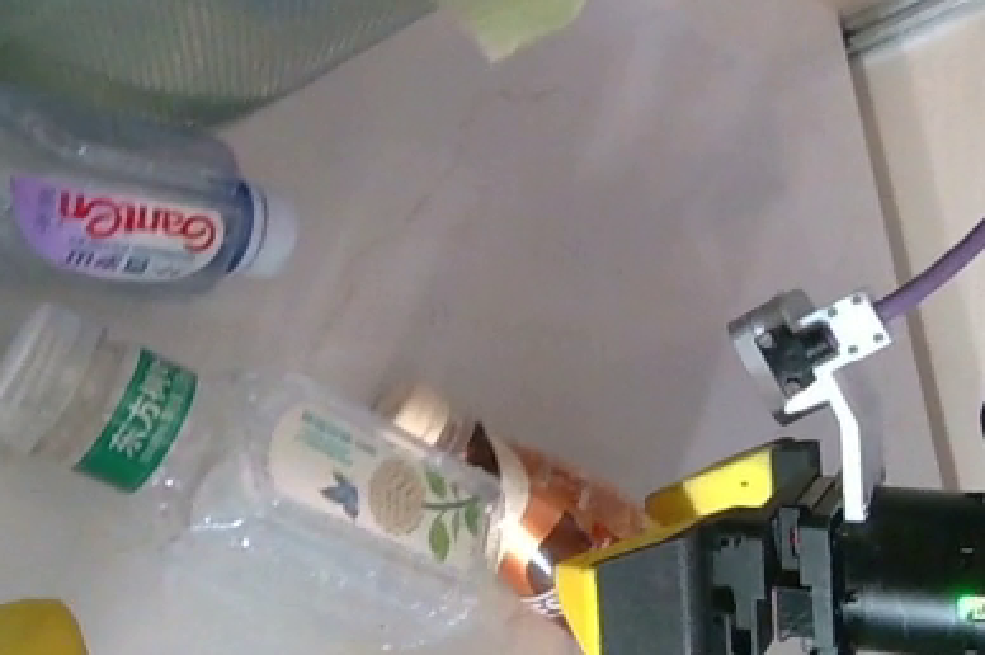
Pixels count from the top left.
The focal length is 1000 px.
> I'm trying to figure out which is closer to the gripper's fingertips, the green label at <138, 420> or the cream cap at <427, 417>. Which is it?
The green label.
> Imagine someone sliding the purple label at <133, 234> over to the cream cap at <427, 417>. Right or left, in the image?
Right.
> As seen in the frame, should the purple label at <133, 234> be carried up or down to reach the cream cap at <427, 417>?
Down.
